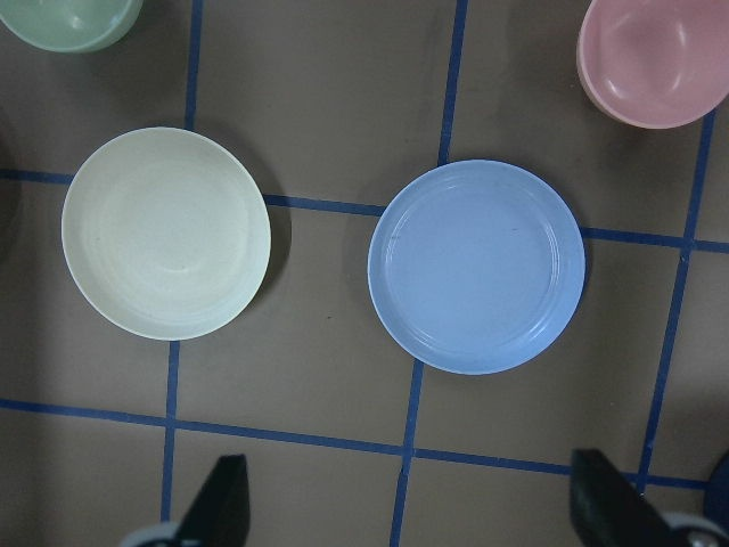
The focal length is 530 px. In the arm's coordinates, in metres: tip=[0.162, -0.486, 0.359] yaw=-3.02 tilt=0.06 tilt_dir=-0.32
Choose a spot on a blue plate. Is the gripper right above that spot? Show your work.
Blue plate: at (476, 261)
Where the gripper would land: (400, 307)
Error right in the picture ~ 0.075 m
Error up in the picture ~ 0.044 m
Picture right, in the arm's axes = (cos(yaw), sin(yaw)) = (cos(-3.02), sin(-3.02)) = (-0.993, -0.121)
Picture up, in the arm's axes = (-sin(yaw), cos(yaw)) = (0.121, -0.993)
Move = error right * picture right + error up * picture up = 0.075 * (-0.993, -0.121) + 0.044 * (0.121, -0.993) = (-0.069, -0.053) m
Goal = tip + move = (0.162, -0.486) + (-0.069, -0.053) = (0.093, -0.539) m
Distance to move = sqrt((-0.069)**2 + (-0.053)**2) = 0.087 m
Lined up (within 0.02 m)? 0.087 >= 0.02, so no
